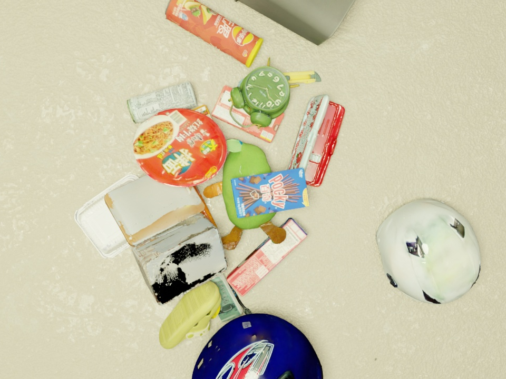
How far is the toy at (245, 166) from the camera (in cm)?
108.4
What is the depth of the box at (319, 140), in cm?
108.8
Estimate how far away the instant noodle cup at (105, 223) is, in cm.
108.2
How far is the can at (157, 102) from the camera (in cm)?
107.8
